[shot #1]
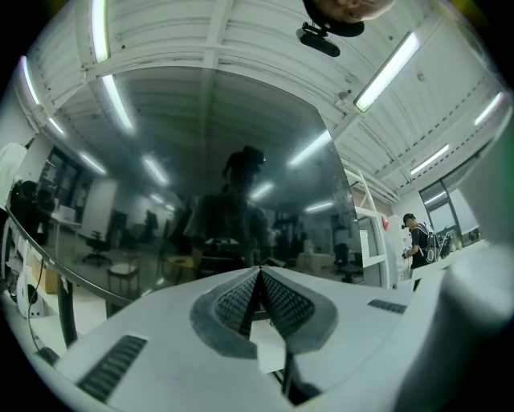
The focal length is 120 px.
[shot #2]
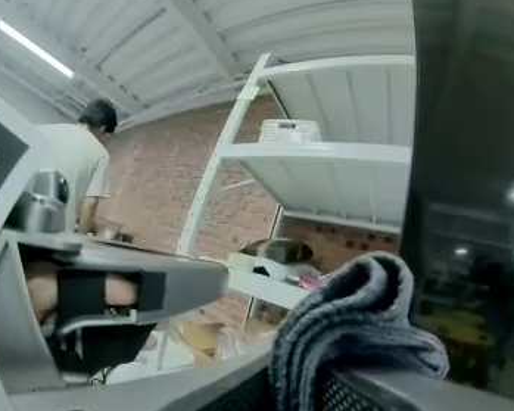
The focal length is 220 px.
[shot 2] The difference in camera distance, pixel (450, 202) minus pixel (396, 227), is -2.7 ft.
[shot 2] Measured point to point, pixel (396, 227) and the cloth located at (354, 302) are 3.5 ft apart.
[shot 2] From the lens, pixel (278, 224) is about 4.3 ft away.
